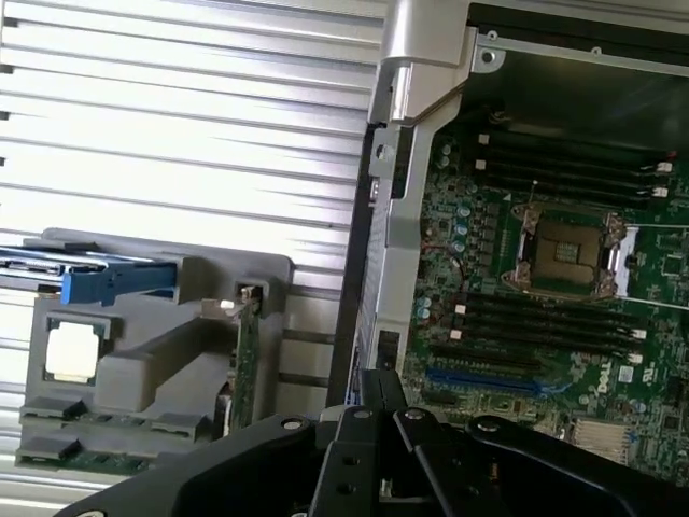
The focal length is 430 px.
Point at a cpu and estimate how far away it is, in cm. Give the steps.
Location: (72, 351)
Opposite edges: (69, 380), (75, 323)
Size in pixels = sqrt((75 - 69)^2 + (380 - 323)^2) = 57 px
Physical size ≈ 4.8 cm
Depth = focal length * physical size / size in pixels = 430 * 4.8 / 57 = 36.2 cm
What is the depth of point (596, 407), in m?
0.361
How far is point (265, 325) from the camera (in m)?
0.371
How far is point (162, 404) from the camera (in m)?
0.365
